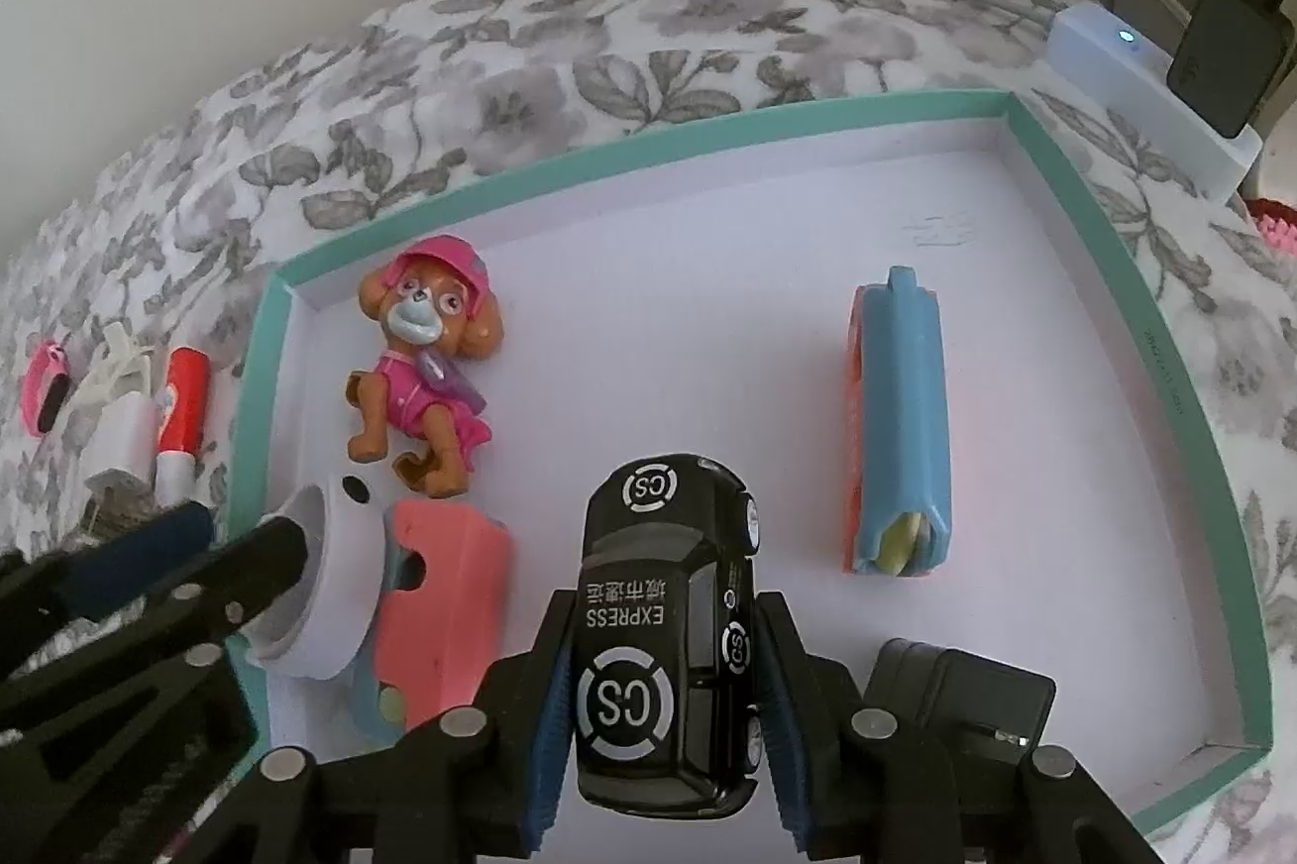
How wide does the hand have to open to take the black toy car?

Roughly 31 mm

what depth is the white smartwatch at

Roughly 137 mm

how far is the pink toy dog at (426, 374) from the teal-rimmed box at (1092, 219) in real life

Roughly 212 mm

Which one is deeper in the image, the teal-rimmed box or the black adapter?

The teal-rimmed box

